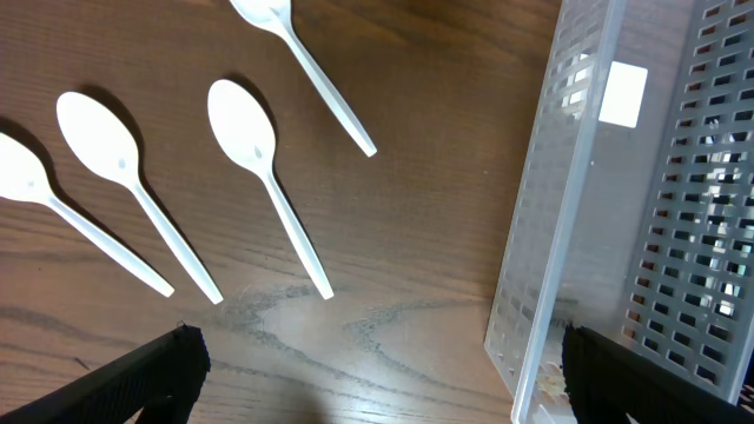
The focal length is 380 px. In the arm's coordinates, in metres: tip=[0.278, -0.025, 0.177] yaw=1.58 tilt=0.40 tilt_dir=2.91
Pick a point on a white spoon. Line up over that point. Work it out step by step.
White spoon: pixel (25, 184)
Spot straight below the gripper: (352, 239)
Error right in the picture: about -0.219 m
Error up in the picture: about 0.039 m
Picture right, in the arm's axes = (cos(yaw), sin(yaw)) = (cos(1.58), sin(1.58)) = (-0.009, 1.000)
Picture up, in the arm's axes = (-sin(yaw), cos(yaw)) = (-1.000, -0.009)
Move = error right * picture right + error up * picture up = -0.219 * (-0.009, 1.000) + 0.039 * (-1.000, -0.009) = (-0.037, -0.219) m
Goal = tip + move = (0.278, -0.025) + (-0.037, -0.219) = (0.241, -0.244) m
Distance to move = sqrt((-0.037)^2 + (-0.219)^2) = 0.222 m
Already lined up (within 0.02 m)? 0.222 >= 0.02, so no
